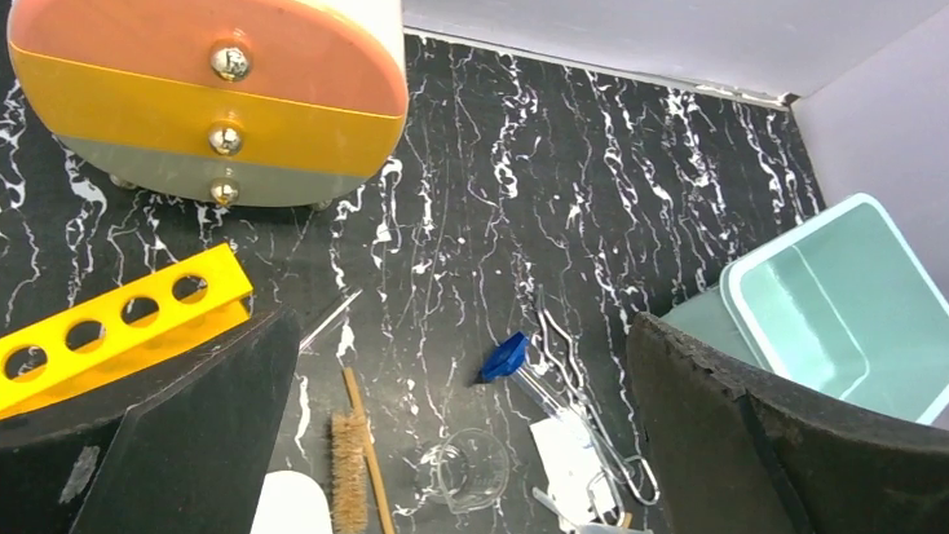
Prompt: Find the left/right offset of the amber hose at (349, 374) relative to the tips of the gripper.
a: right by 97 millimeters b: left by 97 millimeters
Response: b

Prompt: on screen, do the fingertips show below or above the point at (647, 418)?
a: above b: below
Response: a

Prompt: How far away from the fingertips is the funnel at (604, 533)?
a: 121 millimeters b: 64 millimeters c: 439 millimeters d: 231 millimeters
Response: c

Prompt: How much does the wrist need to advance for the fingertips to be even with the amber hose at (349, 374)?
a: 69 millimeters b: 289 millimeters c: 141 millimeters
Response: c

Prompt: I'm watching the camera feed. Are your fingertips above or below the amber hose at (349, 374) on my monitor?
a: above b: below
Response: a

